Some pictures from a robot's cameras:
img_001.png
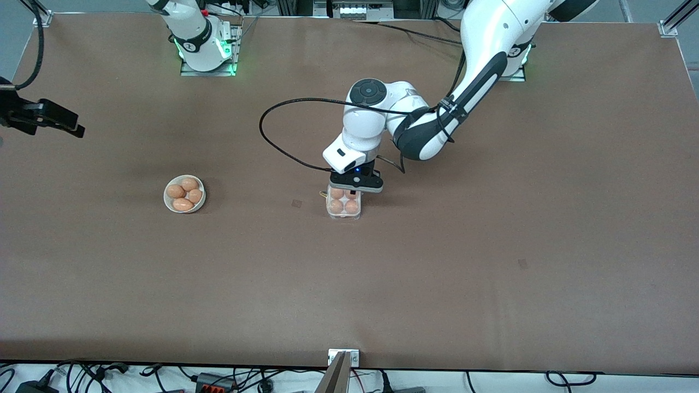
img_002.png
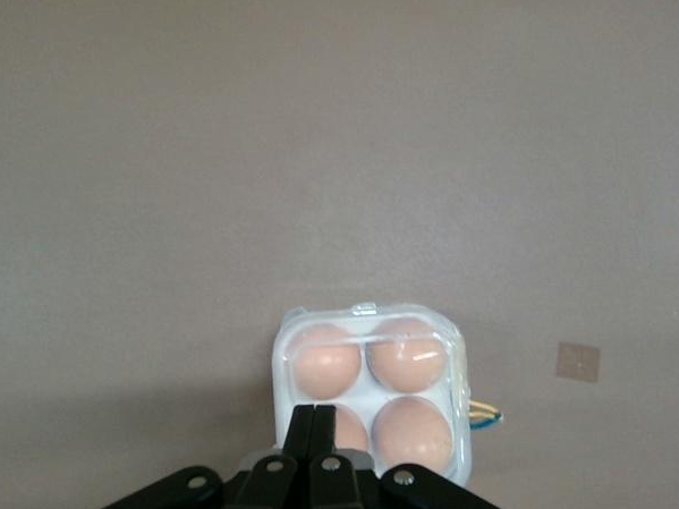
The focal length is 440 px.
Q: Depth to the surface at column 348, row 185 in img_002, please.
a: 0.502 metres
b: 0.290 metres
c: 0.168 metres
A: b
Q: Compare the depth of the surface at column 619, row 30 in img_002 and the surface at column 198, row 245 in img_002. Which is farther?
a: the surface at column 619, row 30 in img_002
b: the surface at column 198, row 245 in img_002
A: a
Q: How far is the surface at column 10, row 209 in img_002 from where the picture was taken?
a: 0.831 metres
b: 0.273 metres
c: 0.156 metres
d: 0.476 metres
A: b
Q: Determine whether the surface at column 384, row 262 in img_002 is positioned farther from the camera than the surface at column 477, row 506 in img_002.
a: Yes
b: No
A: a
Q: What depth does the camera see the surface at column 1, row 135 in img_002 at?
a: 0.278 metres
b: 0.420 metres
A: a
